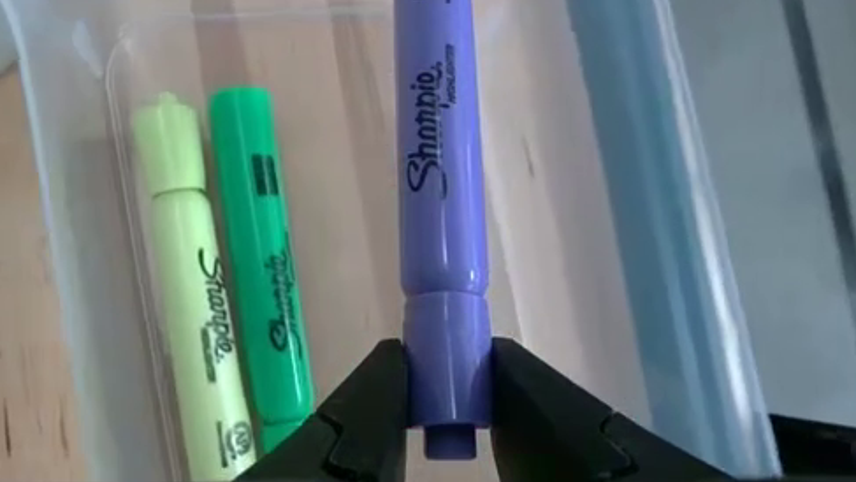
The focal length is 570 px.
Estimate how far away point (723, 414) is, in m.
0.194
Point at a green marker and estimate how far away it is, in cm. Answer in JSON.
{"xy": [264, 282], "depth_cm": 15.5}
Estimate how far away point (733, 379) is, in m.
0.195
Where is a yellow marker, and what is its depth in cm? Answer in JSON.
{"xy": [199, 328], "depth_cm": 15.1}
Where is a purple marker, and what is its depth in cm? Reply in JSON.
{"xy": [443, 157], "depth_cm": 10.5}
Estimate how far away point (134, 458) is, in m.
0.160
